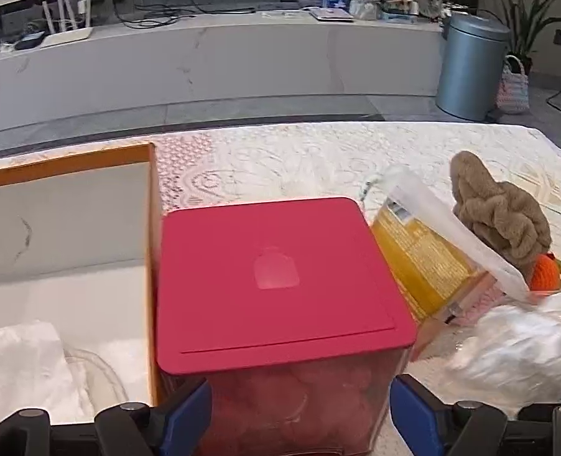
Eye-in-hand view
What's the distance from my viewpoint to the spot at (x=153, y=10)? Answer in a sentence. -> The estimated depth of the spot at (x=153, y=10) from the camera is 172.3 centimeters.
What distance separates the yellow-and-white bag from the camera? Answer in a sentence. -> The yellow-and-white bag appears at a camera distance of 31.6 centimeters.
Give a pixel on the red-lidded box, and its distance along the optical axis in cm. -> (x=280, y=288), 22.5 centimeters
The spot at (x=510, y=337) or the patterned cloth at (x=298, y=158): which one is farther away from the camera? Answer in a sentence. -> Checking the spot at (x=510, y=337) against the patterned cloth at (x=298, y=158), the farther from the camera turns out to be the patterned cloth at (x=298, y=158).
